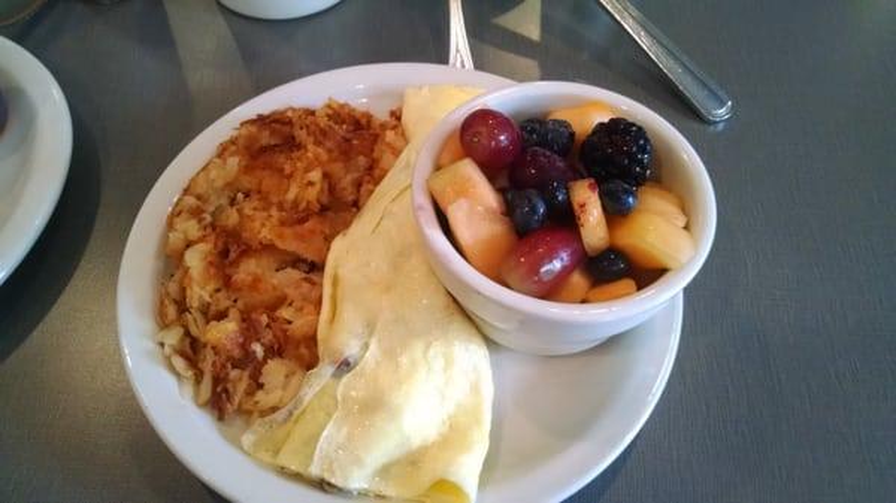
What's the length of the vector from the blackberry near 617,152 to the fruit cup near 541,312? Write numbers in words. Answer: seven centimetres
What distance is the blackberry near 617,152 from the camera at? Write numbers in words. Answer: thirty-eight centimetres
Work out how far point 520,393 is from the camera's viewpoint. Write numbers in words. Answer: forty-two centimetres
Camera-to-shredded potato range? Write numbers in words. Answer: forty-three centimetres
